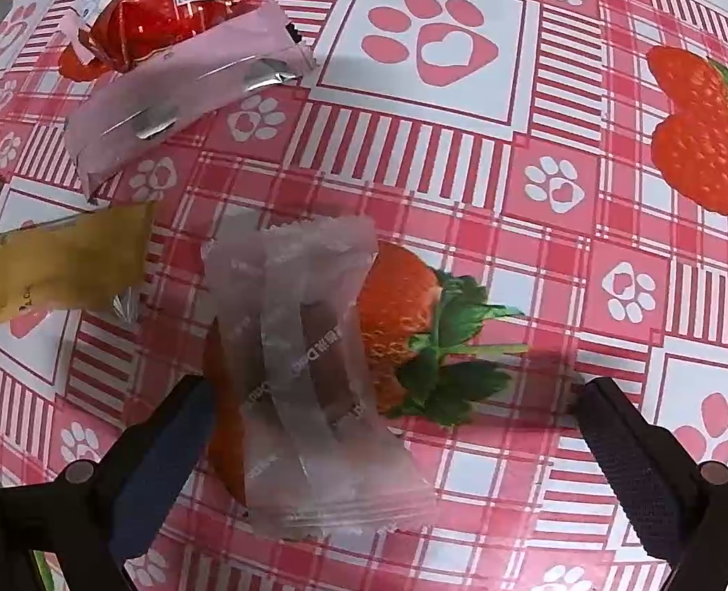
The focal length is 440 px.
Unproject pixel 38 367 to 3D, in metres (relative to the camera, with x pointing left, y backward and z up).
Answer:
(0.116, -0.122, -0.028)

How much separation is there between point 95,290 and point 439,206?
103 millimetres

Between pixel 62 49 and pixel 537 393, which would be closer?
pixel 537 393

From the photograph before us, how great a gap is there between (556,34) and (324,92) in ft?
0.293

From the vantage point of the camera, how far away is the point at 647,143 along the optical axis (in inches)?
4.69

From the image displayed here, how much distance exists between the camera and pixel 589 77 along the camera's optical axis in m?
0.124

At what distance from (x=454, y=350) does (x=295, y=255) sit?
4.9 centimetres

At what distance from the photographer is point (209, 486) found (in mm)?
113

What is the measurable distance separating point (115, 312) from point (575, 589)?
0.519 ft

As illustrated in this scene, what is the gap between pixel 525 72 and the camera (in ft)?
0.414

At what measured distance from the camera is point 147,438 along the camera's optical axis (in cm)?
8.1

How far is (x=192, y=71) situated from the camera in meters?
0.122

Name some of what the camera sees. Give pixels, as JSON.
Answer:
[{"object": "soft clear packet", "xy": [302, 373]}]

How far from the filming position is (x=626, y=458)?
7.9cm

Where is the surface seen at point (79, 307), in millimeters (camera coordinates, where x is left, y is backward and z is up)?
(86, -111, -5)

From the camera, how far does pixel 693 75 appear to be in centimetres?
12.2

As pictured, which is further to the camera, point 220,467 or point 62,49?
point 62,49

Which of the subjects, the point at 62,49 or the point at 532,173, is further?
the point at 62,49
